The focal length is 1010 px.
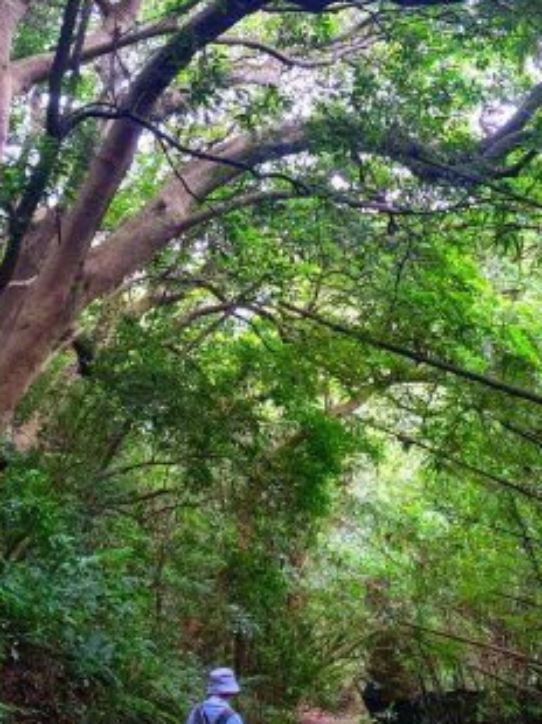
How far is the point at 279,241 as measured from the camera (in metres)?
9.05

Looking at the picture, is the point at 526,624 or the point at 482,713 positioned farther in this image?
the point at 482,713

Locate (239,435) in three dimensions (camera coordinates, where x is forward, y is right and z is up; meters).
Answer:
(9.51, -0.30, -0.69)

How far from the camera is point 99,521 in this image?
31.8ft

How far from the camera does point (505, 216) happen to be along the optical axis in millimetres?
6744

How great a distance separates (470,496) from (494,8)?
5.39 meters

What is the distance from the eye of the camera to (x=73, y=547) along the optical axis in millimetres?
8143

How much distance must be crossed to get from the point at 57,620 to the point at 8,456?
2.16 metres

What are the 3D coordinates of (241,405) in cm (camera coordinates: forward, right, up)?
(936, -27, -40)

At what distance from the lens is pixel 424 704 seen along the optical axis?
46.8ft

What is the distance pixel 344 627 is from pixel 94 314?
7131 millimetres

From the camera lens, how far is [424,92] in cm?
633

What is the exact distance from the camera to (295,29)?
757 cm

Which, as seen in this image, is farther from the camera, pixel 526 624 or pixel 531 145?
pixel 526 624

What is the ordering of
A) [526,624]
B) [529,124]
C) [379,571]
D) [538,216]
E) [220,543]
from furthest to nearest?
[379,571] → [220,543] → [526,624] → [529,124] → [538,216]

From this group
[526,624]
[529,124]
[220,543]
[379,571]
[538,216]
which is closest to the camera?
[538,216]

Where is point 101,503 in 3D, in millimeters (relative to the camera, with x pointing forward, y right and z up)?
(9874, -1655, -1377)

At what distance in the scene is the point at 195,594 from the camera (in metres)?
12.3

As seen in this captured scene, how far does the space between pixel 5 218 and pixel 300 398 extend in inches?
172

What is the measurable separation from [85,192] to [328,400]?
19.2 feet

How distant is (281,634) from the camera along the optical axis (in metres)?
13.4

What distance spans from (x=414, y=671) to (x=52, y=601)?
838 cm

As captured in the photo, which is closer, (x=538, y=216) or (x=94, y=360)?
(x=538, y=216)
